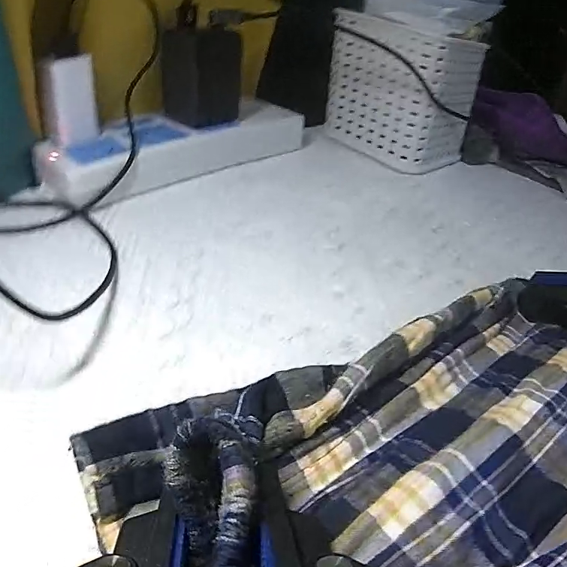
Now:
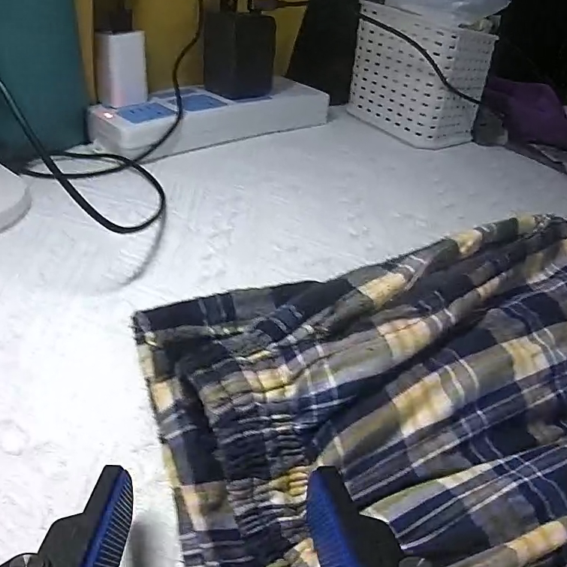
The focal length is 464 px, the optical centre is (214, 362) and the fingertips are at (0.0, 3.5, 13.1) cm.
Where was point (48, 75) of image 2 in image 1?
out of view
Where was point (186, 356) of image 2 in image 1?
[138, 489]
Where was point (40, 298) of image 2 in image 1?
out of view
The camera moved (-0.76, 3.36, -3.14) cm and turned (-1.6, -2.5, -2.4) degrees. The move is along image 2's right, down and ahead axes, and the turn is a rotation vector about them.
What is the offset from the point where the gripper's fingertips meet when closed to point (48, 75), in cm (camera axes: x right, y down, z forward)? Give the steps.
In image 1: out of view, so can't triangulate
Depth ≈ 23.6 cm
Right of the camera ≈ -10.4 cm
Down from the camera ≈ -18.0 cm
Offset = (right, down, depth) - fingertips = (-10.4, -18.0, 23.6) - (0.0, 3.5, 13.1) = (-10.4, -21.5, 10.5) cm
If I closed now, would that point be between the fingertips? no
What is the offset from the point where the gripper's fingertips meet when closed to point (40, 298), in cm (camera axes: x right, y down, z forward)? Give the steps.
In image 1: out of view, so can't triangulate
Depth ≈ 19.5 cm
Right of the camera ≈ -7.7 cm
Down from the camera ≈ -2.8 cm
Offset = (right, down, depth) - fingertips = (-7.7, -2.8, 19.5) - (0.0, 3.5, 13.1) = (-7.7, -6.3, 6.4) cm
If I closed now, would that point be between the fingertips? no
